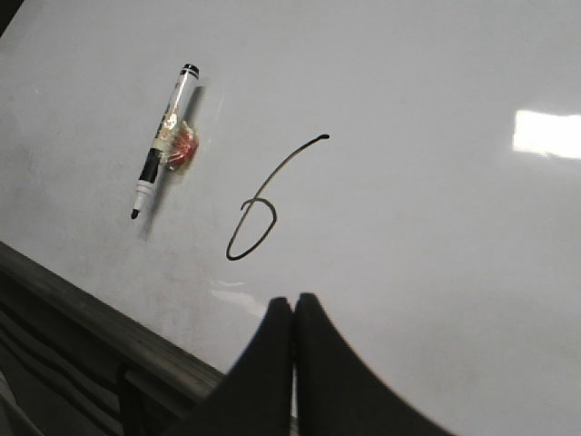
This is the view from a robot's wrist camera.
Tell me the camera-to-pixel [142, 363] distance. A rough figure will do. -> 324 mm
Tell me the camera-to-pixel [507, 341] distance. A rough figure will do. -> 220 mm
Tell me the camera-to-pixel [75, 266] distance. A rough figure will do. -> 406 mm
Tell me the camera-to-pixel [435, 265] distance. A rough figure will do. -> 249 mm
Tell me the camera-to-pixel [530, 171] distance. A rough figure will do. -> 242 mm
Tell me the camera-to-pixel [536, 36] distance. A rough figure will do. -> 270 mm
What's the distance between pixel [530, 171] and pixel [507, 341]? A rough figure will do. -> 91 mm
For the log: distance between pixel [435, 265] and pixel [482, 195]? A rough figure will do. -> 47 mm
